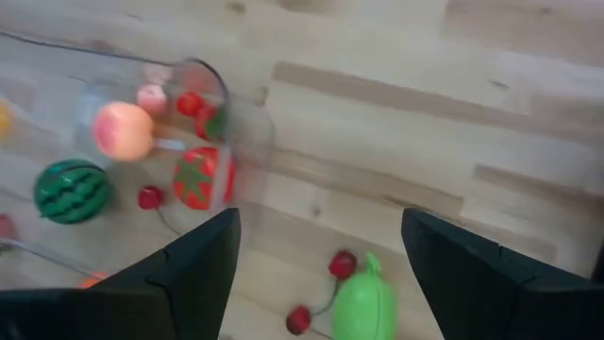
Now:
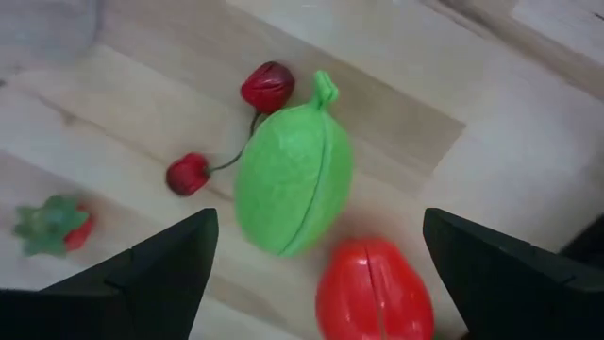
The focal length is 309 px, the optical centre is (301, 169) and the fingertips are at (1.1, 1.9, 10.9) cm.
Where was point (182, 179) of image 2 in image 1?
[296, 325]
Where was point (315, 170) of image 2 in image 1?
[375, 311]
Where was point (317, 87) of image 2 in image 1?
[369, 263]
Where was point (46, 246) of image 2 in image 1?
out of view
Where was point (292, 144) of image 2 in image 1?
[362, 296]
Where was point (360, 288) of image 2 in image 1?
out of view
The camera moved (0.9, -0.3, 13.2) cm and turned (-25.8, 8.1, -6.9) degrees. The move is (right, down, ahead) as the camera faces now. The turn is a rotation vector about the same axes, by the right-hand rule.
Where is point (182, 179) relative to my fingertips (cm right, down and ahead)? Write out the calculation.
Same point in image 1: (296, 325)
Lens distortion: small
Without the rotation = (296, 325) rotated by (25.8, -8.1, 6.9) degrees = (245, 171)
Shift in x = 245 - 182 = 63 px
Pixels from centre = 245 - 301 = -56 px
Depth = (focal length × move right - pixels from centre × move ahead) / shift = (309 × 0.9 - (-56) × 13.2) / 63 = (278.1 - (-739.2)) / 63 = 1017.3 / 63 = 16.1 cm
Right of the camera = (x - centre x) × depth / focal length = (182 - 301) × 16.1 / 309 = -6.2 cm
Down from the camera = (y - centre y) × depth / focal length = (179 - 169) × 16.1 / 309 = 0.5 cm
From the fingertips = (right, down, depth) - fingertips = (-6.2, 0.5, 16.1) - (1.1, 1.9, 10.9) = (-7.3, -1.4, 5.2) cm
Between the fingers? no
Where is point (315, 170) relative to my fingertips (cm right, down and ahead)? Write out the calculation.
Same point in image 1: (375, 311)
Lens distortion: small
Without the rotation = (375, 311) rotated by (25.8, -8.1, 6.9) degrees = (317, 166)
Shift in y = 166 - 170 = -4 px, too small to triangulate
Depth by eye ≈ 11.4 cm
Right of the camera = (x - centre x) × depth / focal length = (315 - 301) × 11.4 / 309 = 0.5 cm
Down from the camera = (y - centre y) × depth / focal length = (170 - 169) × 11.4 / 309 = 0.0 cm
From the fingertips = (right, down, depth) - fingertips = (0.5, 0.0, 11.4) - (1.1, 1.9, 10.9) = (-0.6, -1.9, 0.5) cm
Between the fingers? maybe
